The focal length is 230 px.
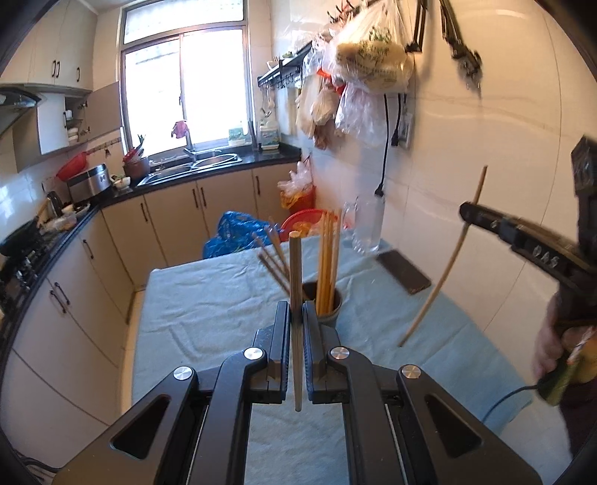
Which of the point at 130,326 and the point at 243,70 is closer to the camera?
the point at 130,326

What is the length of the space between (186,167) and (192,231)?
0.484 m

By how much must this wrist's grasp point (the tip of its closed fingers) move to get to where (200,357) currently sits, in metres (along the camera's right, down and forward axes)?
(-0.177, 0.167, 0.232)

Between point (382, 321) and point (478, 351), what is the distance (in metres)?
0.233

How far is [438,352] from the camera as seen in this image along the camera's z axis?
1.140 feet

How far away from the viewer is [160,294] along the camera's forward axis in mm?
500

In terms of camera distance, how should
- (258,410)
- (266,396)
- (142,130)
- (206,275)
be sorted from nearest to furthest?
(266,396)
(258,410)
(206,275)
(142,130)

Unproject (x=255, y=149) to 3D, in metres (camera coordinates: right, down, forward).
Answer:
(-0.342, -0.826, 1.765)

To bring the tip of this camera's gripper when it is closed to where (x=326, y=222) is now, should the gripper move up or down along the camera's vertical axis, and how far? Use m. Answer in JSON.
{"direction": "up", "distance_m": 0.079}

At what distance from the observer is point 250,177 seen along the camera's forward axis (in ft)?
4.672

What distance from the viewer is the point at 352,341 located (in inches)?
15.59

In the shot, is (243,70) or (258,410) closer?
(258,410)

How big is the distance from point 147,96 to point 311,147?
5.002ft

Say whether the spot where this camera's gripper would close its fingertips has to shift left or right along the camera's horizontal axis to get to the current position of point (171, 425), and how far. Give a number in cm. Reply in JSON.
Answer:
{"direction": "left", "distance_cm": 3.3}

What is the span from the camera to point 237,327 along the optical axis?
1.405 feet

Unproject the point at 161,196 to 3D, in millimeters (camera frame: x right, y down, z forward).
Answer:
(-864, -333, 1251)

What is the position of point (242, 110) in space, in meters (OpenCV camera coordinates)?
(-0.471, -1.199, 1.701)

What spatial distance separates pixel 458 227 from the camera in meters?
0.523

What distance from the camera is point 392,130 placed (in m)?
0.648

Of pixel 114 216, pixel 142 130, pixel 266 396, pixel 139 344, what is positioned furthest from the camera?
pixel 142 130

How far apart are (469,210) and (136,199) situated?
1592 millimetres

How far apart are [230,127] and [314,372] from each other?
6.793ft

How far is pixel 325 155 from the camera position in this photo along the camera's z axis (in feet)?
3.771

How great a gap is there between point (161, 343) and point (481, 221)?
0.534m

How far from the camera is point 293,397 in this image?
1.003 ft

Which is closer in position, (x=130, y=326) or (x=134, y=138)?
(x=130, y=326)

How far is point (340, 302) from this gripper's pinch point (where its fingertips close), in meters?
0.244
